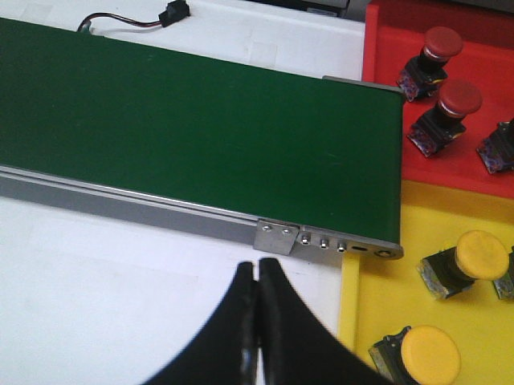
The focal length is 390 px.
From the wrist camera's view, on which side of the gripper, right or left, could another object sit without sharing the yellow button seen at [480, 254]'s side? left
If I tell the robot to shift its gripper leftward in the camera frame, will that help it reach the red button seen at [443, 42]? no
